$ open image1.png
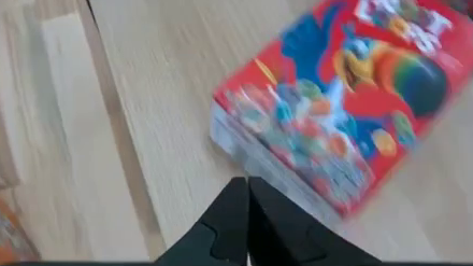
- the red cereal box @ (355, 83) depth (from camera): 14.9 cm
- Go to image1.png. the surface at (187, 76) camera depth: 19.2 cm
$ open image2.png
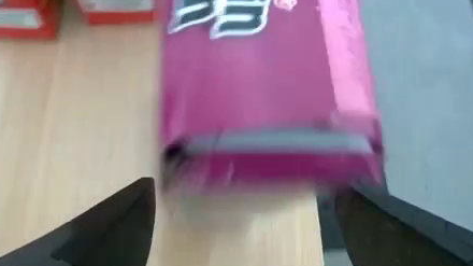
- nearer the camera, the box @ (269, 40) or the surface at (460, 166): The box @ (269, 40)
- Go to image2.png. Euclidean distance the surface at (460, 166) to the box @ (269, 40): 152.5 cm
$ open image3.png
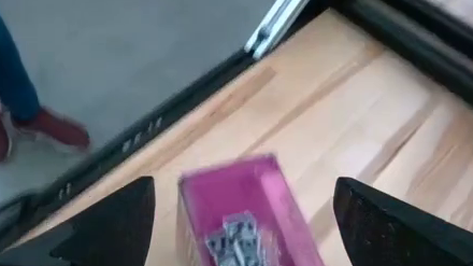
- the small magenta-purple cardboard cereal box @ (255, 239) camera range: 11.4 cm
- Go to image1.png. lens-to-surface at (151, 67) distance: 19.2 cm
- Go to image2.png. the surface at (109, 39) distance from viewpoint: 19.3 cm
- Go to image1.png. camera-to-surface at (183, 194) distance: 16.5 cm
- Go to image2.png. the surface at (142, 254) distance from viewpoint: 8.9 cm
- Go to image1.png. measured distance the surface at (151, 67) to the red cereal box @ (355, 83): 10.8 cm
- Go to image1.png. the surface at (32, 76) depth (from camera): 34.9 cm
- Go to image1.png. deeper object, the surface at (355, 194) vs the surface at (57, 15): The surface at (57, 15)
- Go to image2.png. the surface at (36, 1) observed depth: 15.8 cm
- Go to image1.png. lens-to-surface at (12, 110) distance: 33.1 cm
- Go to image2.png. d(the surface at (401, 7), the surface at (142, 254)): 173.8 cm
